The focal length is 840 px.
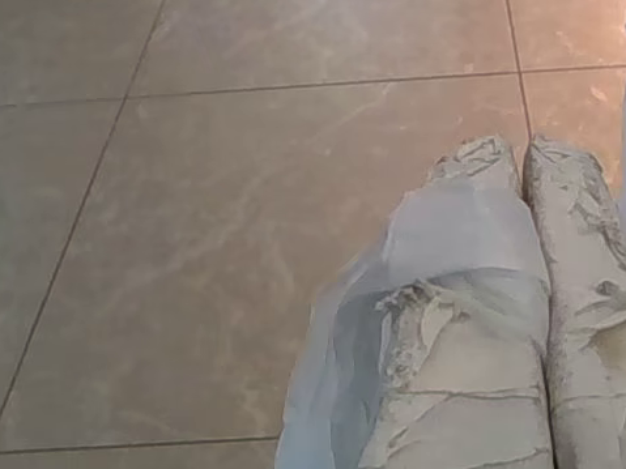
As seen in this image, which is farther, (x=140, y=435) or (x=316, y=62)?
(x=316, y=62)

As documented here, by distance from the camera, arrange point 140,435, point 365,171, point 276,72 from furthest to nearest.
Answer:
point 276,72, point 365,171, point 140,435

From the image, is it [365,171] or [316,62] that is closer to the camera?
[365,171]

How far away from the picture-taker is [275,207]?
114.2 cm

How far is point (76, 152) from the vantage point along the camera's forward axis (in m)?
1.291

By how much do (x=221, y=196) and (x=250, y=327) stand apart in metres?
0.235

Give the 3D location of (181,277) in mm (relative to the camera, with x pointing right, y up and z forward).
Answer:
(-158, -52, 1078)

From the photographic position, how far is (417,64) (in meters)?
1.323

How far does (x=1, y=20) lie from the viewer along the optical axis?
160.0 centimetres

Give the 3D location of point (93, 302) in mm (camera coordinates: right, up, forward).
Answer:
(-259, -81, 1073)

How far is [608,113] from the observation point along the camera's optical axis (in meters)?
1.174

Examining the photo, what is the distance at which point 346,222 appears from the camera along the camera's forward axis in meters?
1.100

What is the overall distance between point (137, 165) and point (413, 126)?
1.296 feet

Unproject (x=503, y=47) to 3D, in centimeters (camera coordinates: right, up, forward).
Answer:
(30.5, 30.0, 132.5)

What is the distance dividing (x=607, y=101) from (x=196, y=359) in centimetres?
68.3

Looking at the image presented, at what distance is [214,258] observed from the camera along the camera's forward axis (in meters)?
1.091

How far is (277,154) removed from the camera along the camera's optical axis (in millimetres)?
1219

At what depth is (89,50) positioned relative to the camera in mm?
1487

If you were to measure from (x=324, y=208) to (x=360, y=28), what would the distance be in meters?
0.437

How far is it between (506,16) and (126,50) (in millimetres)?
639

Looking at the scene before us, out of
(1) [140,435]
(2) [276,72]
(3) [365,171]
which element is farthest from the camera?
(2) [276,72]

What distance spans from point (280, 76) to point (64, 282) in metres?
0.473
